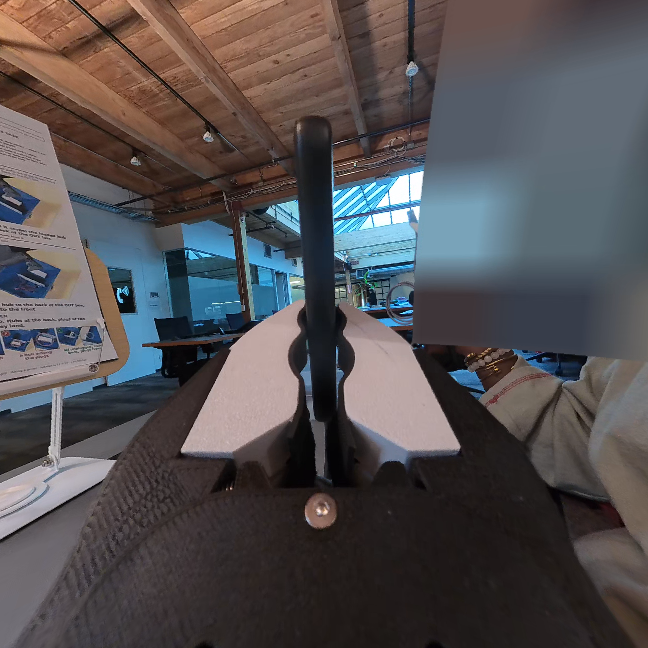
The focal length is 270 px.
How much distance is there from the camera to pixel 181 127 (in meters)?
3.536

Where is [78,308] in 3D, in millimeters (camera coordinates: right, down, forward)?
(-395, -25, 437)

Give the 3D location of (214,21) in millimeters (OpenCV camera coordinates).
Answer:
(-935, -2588, 2328)

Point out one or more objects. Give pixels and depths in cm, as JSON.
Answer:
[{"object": "slim black hub", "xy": [314, 224], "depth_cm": 8.5}, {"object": "grey table", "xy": [31, 561], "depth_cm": 26.3}, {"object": "instruction sheet", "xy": [42, 266], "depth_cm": 41.2}]

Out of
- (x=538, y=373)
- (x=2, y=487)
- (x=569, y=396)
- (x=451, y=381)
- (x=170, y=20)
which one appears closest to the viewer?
(x=451, y=381)

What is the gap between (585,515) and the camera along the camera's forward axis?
262 millimetres

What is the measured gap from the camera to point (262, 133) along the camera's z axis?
11.423ft

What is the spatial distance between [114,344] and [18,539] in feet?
0.883

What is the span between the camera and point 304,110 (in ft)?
11.306

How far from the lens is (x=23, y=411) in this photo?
3.446m

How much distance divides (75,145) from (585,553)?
557.6 cm

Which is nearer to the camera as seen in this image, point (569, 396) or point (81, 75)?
point (569, 396)

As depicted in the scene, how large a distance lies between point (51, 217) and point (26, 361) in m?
0.243

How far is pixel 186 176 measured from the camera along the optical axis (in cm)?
471.8

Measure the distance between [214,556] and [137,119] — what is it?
4491 millimetres

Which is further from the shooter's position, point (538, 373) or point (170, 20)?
point (170, 20)

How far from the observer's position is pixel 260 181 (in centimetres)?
479.3

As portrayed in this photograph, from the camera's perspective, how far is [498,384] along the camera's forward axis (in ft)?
1.234
